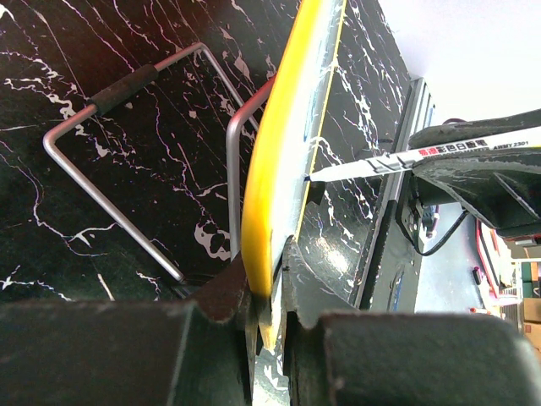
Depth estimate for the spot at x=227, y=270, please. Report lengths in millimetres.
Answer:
111 mm
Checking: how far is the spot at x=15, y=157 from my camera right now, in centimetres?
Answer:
16.1 cm
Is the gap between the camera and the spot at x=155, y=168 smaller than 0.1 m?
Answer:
No
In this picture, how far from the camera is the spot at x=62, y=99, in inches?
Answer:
7.1 in
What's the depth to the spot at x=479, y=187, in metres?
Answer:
0.176 m
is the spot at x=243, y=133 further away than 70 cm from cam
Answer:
No
